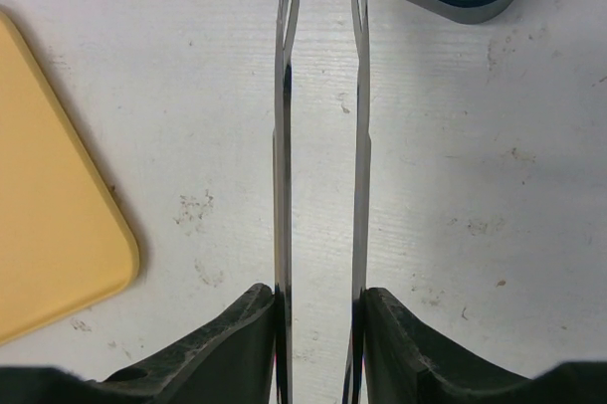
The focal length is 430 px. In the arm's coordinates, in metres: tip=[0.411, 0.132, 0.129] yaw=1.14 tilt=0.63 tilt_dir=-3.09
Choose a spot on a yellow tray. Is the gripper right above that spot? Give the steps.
Yellow tray: at (44, 258)
Where the gripper would land: (385, 209)
Error right in the picture: about -0.281 m
Error up in the picture: about -0.064 m
Picture right, in the arm's axes = (cos(yaw), sin(yaw)) = (cos(1.14), sin(1.14)) = (0.418, 0.909)
Picture up, in the arm's axes = (-sin(yaw), cos(yaw)) = (-0.909, 0.418)
Move = error right * picture right + error up * picture up = -0.281 * (0.418, 0.909) + (-0.064) * (-0.909, 0.418) = (-0.059, -0.282) m
Target = tip + move = (0.411, 0.132) + (-0.059, -0.282) = (0.352, -0.150) m
Length of the move = sqrt((-0.059)^2 + (-0.282)^2) = 0.288 m
Lined up (within 0.02 m)? 0.288 >= 0.02, so no
